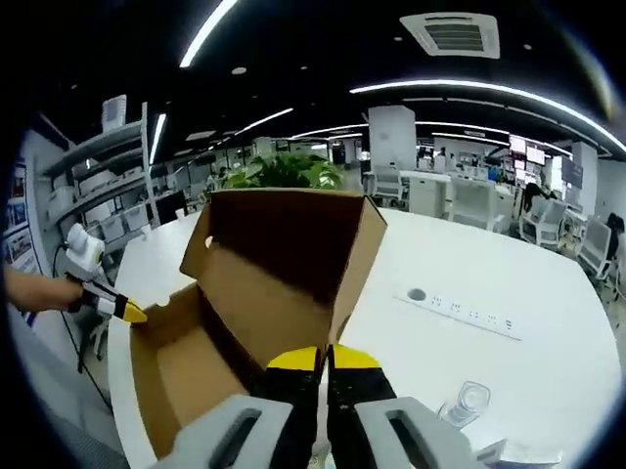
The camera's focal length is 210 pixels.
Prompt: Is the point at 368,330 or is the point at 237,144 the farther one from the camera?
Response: Looks like the point at 237,144.

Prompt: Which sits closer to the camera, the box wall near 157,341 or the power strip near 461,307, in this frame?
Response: The box wall is in front.

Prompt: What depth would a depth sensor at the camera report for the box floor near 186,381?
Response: Around 0.21 m.

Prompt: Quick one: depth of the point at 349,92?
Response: It's 3.54 m away.

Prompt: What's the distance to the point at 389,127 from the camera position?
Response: Somewhere near 4.58 m.

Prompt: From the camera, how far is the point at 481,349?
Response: Maybe 0.23 m.

